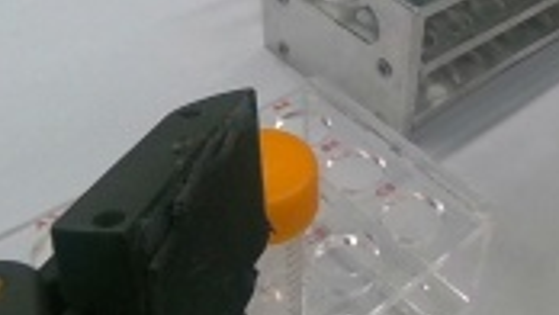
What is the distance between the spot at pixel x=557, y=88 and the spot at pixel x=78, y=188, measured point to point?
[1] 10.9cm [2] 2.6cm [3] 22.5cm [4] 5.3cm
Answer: [3]
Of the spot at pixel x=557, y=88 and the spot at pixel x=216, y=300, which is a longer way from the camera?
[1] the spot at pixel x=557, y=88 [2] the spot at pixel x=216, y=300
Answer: [1]
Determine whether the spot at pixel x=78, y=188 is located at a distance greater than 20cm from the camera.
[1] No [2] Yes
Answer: [2]
